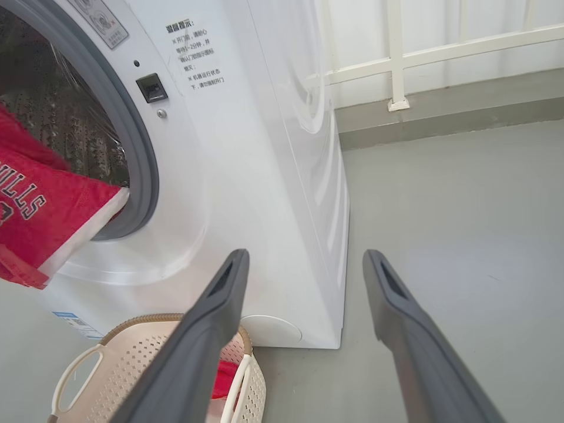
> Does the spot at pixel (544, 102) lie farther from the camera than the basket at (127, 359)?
Yes
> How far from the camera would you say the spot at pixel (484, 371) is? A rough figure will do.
About 0.42 m
